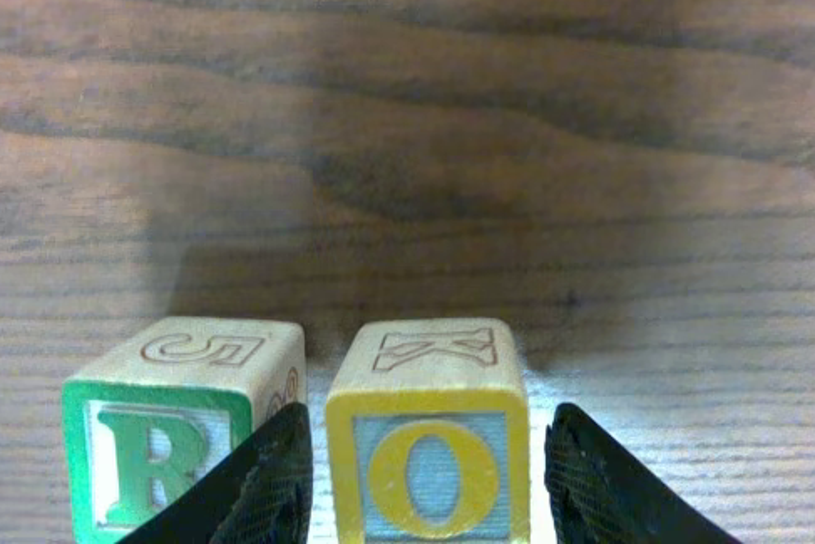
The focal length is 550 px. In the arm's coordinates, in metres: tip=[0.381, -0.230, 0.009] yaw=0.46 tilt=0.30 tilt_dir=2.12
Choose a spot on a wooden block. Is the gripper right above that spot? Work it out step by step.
Wooden block: at (429, 399)
Where the gripper would land: (418, 435)
Error right in the image ≈ 0.002 m
Error up in the image ≈ 0.015 m
Image right, in the arm's axes = (cos(yaw), sin(yaw)) = (cos(0.46), sin(0.46)) = (0.896, 0.444)
Image up, in the arm's axes = (-sin(yaw), cos(yaw)) = (-0.444, 0.896)
Move = error right * image right + error up * image up = 0.002 * (0.896, 0.444) + 0.015 * (-0.444, 0.896) = (-0.005, 0.014) m
Target = tip + move = (0.381, -0.230) + (-0.005, 0.014) = (0.376, -0.216) m
Length of the move = sqrt((-0.005)^2 + 0.014^2) = 0.015 m
Lined up (within 0.02 m)? 0.015 < 0.02, so yes
